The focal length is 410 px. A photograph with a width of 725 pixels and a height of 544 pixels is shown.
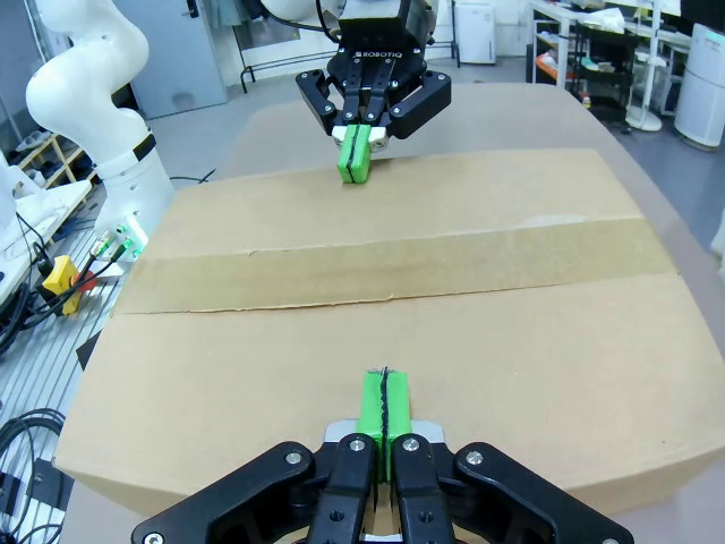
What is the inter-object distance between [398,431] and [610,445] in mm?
85

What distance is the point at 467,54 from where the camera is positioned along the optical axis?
3208mm

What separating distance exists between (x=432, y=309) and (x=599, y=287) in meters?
0.08

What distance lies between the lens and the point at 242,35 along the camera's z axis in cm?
332.8

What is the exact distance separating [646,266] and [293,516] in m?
0.20

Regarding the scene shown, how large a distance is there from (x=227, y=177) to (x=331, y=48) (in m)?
3.57

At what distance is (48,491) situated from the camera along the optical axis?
1.186 feet

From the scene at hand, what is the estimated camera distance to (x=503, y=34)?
3.27 meters

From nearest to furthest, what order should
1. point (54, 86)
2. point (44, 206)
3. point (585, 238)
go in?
point (585, 238) → point (54, 86) → point (44, 206)

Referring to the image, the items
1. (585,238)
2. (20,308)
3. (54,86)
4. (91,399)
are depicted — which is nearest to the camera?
(91,399)

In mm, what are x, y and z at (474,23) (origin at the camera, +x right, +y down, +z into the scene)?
(953, -2233, 2986)

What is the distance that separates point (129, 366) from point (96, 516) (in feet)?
0.54

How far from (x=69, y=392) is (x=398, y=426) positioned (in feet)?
1.96

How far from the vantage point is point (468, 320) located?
178 millimetres

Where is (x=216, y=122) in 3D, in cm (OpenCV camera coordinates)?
(-119.4, -128.6, 303.0)

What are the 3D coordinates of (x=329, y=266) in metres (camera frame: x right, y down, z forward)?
(-0.018, -0.008, 0.214)

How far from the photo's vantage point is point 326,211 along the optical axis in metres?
0.25

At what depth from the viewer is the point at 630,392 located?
0.14m

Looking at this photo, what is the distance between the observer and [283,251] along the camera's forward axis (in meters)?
0.23

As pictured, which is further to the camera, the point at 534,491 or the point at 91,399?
the point at 91,399

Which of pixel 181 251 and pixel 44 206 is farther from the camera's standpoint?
pixel 44 206

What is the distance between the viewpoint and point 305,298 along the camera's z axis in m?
0.20

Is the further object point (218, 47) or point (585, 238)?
point (218, 47)
